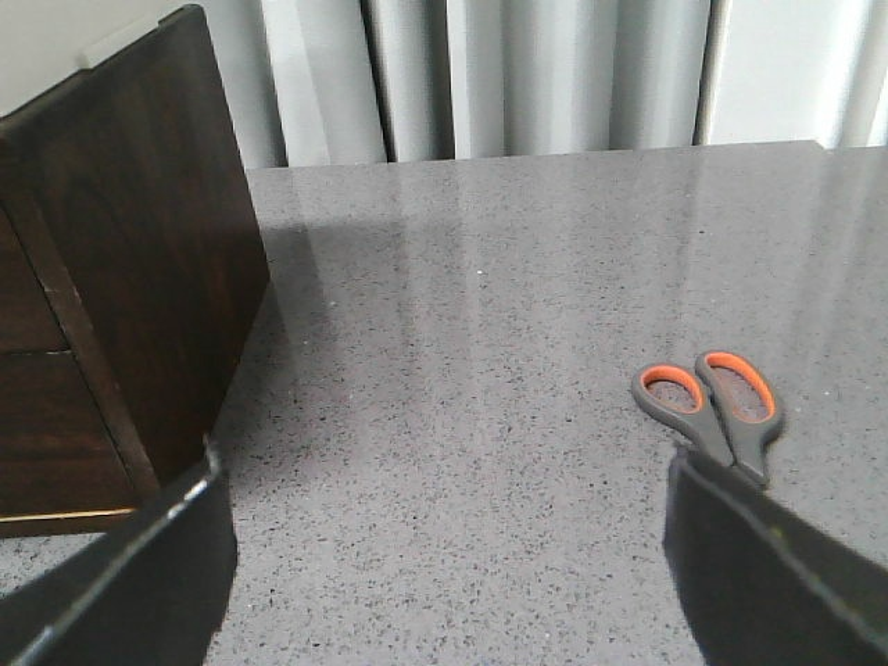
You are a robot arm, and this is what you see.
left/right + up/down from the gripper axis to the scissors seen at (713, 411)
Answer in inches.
right: 5.9 inches, down: 4.4 inches
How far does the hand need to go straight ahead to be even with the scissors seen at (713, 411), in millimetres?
237 millimetres
